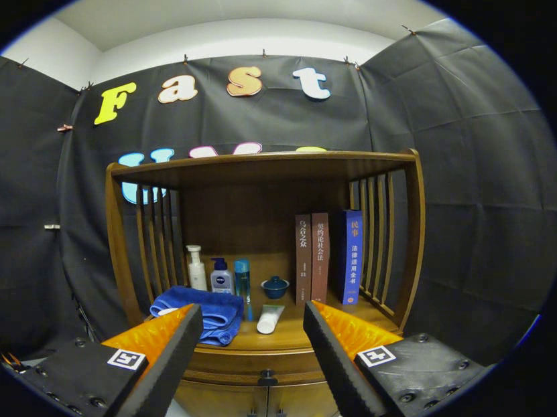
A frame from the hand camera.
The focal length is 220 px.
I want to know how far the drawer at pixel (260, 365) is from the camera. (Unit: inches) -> 11.4 inches
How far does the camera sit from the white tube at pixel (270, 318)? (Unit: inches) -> 15.8 inches
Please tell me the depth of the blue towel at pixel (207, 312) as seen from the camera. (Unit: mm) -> 363 millimeters
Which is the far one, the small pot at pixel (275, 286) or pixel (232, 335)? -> the small pot at pixel (275, 286)
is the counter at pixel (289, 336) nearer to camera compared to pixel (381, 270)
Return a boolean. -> true
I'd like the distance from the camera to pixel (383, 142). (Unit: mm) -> 1073 millimeters
